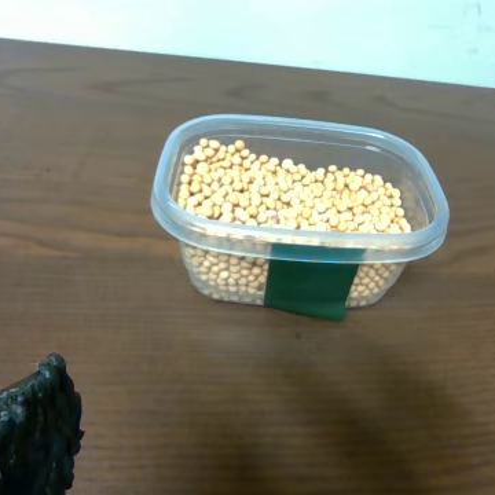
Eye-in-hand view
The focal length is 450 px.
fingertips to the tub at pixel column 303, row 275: 14.2 centimetres
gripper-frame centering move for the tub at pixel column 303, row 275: right by 0.5 centimetres, down by 4.1 centimetres
